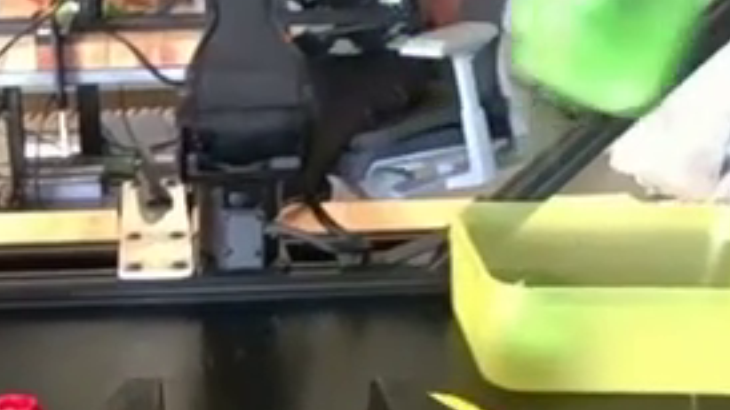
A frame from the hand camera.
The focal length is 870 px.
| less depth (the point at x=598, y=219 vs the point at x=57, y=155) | The point at x=598, y=219. |
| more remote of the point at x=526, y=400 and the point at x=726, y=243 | The point at x=726, y=243. |
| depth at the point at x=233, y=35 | 525 mm. |
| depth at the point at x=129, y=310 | 550 mm. |
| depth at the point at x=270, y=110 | 536 mm. |
